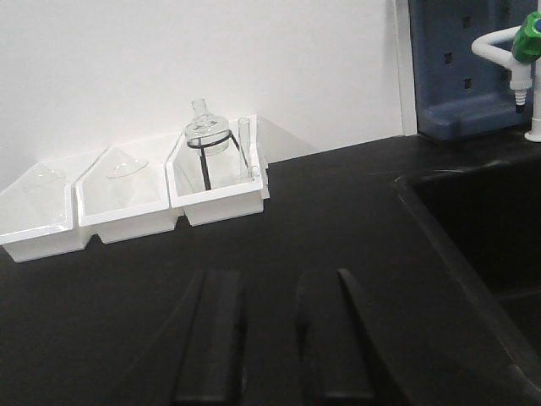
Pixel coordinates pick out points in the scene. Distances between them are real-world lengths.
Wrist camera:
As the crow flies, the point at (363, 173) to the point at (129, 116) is 47.5 cm.
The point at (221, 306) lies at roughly 9.6 cm from the camera.
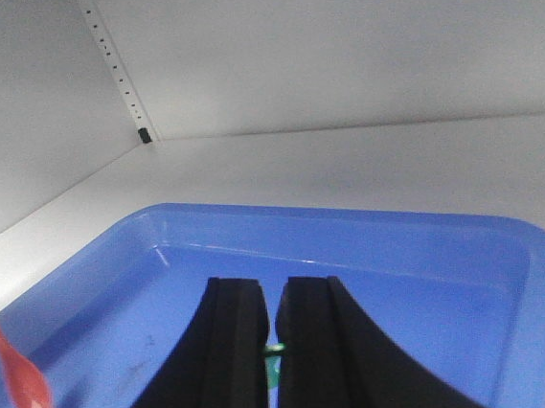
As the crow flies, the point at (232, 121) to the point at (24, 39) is 27.3 cm.
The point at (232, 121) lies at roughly 60.8 cm from the camera.
